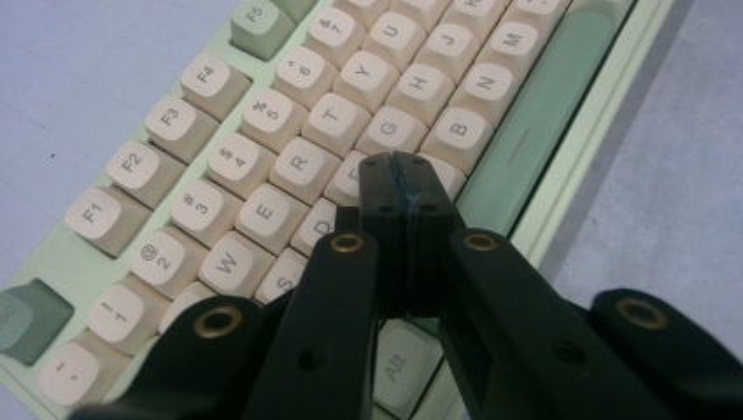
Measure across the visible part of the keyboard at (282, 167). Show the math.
Real span ~ 21.3 cm
Edge pixels: (38, 247), (645, 49)
Span in pixels = sqrt((645 - 38)**2 + (247 - 49)**2) = 638 px
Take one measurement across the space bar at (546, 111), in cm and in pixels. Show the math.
Real span ~ 1.7 cm
Edge pixels: (518, 96), (568, 123)
Span in pixels = sqrt((568 - 518)**2 + (123 - 96)**2) = 57 px
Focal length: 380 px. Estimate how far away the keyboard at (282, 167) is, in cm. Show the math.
Distance = focal length * real span / span in pixels = 380 * 21.3 / 638 = 12.7 cm
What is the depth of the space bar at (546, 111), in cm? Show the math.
Distance = focal length * real span / span in pixels = 380 * 1.7 / 57 = 11.3 cm
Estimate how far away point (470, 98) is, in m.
0.120
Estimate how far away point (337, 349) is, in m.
0.053
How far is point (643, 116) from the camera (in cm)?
13.9
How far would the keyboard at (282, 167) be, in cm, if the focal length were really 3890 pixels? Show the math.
Distance = focal length * real span / span in pixels = 3890 * 21.3 / 638 = 129.9 cm
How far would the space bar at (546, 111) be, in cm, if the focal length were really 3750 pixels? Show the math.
Distance = focal length * real span / span in pixels = 3750 * 1.7 / 57 = 111.8 cm
